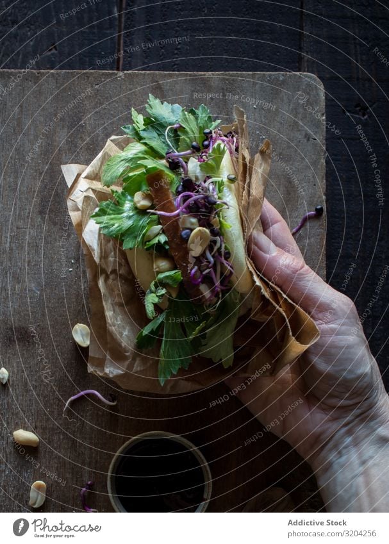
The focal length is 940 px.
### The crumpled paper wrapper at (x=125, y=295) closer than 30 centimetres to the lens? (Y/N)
N

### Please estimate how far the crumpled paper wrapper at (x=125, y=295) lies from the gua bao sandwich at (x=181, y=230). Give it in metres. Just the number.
0.063

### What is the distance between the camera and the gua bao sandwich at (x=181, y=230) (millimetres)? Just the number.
525

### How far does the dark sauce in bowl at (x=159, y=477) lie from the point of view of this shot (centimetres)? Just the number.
57.8

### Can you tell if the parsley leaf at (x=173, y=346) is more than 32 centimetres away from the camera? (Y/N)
Y

